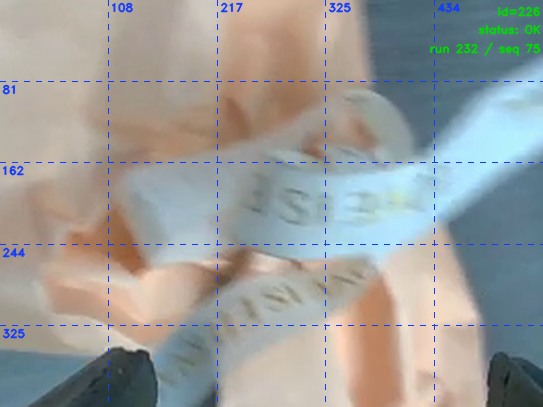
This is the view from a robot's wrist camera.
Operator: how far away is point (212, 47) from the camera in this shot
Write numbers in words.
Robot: Twenty-seven centimetres
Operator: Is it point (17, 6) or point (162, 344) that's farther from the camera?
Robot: Point (162, 344)
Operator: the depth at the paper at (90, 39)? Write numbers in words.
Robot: Twenty-four centimetres
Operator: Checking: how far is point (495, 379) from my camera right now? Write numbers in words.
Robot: Fourteen centimetres
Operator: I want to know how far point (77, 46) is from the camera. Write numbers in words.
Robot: Twenty-four centimetres
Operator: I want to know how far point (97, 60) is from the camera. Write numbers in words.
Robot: Twenty-four centimetres
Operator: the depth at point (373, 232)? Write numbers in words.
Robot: Twenty-five centimetres
